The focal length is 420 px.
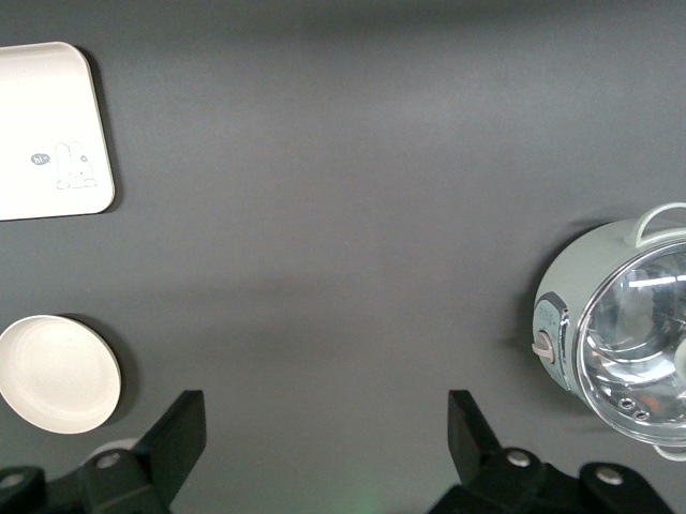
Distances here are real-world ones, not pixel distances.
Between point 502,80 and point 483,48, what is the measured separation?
1.78 inches

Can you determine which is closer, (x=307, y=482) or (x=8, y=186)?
(x=8, y=186)

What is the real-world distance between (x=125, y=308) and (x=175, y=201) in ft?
0.615

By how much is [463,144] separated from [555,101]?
0.406 feet

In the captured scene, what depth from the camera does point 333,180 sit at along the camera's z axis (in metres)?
0.560

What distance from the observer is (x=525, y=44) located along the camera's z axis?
1.661ft

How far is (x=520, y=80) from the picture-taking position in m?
0.516

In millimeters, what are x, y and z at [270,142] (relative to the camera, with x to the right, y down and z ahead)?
(-100, -155, 553)

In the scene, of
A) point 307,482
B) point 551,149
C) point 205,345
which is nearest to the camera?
point 551,149

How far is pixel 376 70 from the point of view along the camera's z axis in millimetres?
523

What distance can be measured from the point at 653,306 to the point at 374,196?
0.390 metres

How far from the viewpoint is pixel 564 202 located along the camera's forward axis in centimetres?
54.8

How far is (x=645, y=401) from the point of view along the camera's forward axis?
47.0 centimetres

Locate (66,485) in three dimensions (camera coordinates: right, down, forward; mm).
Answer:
(-71, 58, 105)

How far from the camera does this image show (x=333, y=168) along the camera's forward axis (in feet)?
1.824

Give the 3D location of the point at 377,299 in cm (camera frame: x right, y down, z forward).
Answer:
(4.6, 5.8, 59.6)

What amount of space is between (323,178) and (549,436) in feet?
1.702

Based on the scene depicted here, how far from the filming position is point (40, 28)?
0.538 m

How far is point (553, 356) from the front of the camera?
1.619 feet

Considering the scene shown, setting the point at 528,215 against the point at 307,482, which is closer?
the point at 528,215

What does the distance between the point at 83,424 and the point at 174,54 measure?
1.913ft

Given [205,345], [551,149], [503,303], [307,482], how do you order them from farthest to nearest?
[307,482] > [205,345] > [503,303] > [551,149]

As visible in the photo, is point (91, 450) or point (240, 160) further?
point (91, 450)
